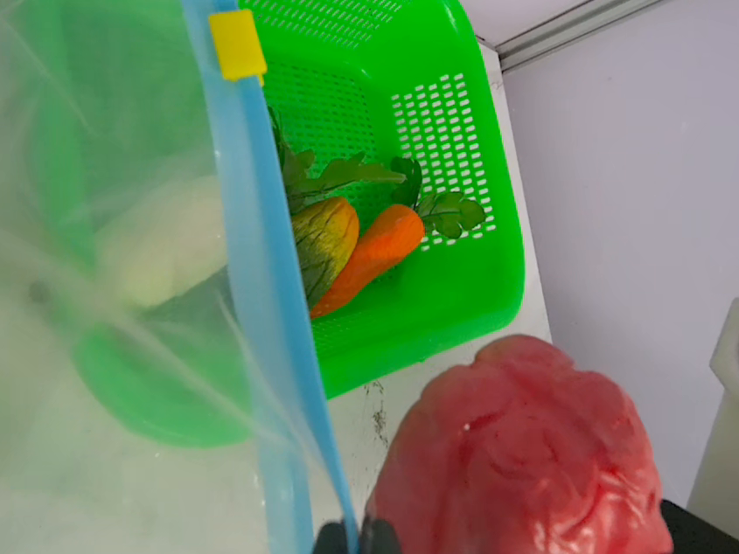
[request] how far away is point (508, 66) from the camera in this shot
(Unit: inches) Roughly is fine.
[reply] Estimated at 32 inches.
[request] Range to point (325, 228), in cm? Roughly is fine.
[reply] About 38 centimetres.
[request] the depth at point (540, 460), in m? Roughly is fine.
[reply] 0.13 metres from the camera.
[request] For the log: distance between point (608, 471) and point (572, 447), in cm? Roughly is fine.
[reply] Approximately 1 centimetre.
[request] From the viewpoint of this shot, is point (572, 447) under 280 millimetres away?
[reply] Yes.
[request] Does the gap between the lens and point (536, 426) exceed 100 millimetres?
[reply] Yes.
